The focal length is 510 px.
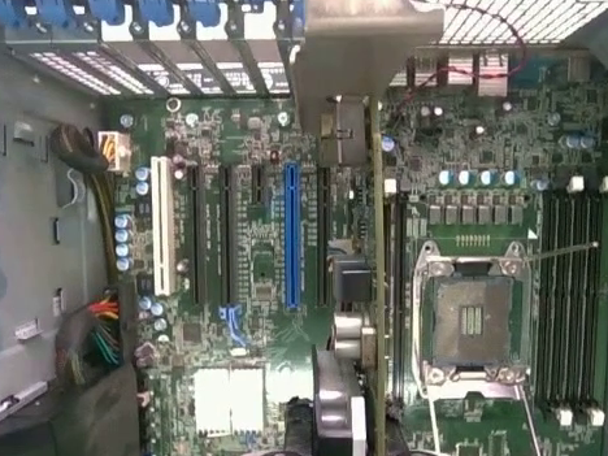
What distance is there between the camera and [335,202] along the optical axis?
326 mm

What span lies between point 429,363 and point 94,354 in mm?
205

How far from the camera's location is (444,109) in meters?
0.324

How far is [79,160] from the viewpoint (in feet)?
0.892

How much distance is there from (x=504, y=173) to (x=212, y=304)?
203 mm

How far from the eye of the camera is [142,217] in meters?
0.327

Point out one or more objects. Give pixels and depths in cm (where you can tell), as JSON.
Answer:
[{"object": "CPU socket", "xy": [473, 322], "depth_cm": 32.5}, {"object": "gpu", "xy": [378, 333]}]

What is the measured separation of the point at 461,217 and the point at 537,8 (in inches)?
5.10

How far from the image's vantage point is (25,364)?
24.3 cm

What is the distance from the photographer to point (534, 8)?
0.749 ft

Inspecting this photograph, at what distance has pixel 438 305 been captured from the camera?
0.325 m

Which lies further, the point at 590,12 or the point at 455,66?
the point at 455,66

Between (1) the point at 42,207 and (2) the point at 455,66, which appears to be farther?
(2) the point at 455,66

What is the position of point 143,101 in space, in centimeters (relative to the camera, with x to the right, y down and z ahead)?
(-10.1, -7.9, 33.0)

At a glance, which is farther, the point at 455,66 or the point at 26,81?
the point at 455,66

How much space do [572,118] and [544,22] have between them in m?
0.095

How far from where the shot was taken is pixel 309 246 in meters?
0.327

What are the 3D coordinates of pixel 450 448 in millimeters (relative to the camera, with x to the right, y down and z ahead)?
(97, 146, 327)
